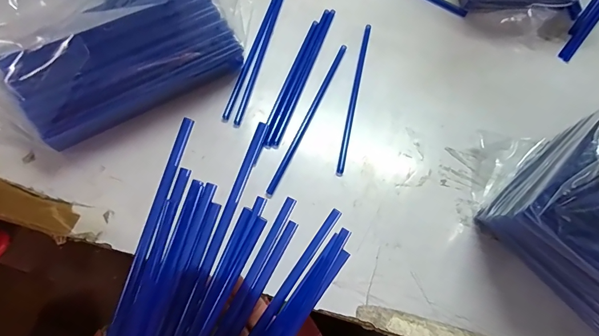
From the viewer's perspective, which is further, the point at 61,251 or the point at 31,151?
the point at 61,251

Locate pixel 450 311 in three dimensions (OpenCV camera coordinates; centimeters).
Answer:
(15.4, 14.6, 36.8)

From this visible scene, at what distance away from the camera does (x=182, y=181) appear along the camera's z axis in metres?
0.274

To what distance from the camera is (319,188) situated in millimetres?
426

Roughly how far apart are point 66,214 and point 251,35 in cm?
33.0

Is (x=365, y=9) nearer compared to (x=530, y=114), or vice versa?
(x=530, y=114)

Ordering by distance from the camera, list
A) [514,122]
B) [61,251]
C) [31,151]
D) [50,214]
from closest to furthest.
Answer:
1. [50,214]
2. [31,151]
3. [514,122]
4. [61,251]

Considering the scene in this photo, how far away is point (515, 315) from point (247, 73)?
16.52 inches

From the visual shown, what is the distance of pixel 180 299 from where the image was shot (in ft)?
0.886

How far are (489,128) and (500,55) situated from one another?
141 millimetres

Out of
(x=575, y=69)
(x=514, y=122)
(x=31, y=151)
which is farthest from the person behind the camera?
(x=575, y=69)

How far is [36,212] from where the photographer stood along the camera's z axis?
1.267ft

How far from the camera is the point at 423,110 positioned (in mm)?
483

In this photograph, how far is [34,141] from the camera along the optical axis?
0.427 metres

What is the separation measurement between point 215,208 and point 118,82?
0.765 ft

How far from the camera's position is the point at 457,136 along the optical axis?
1.528 feet

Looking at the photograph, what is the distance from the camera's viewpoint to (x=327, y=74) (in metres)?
0.498

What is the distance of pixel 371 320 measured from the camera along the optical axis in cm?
36.0

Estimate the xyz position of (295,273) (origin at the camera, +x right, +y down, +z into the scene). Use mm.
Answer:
(-3, 84, 288)

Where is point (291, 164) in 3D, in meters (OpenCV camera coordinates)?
(-0.009, -0.004, 0.436)

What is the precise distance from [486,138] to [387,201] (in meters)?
0.162

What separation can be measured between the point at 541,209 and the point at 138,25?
0.457 meters

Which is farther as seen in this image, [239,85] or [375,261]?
[239,85]
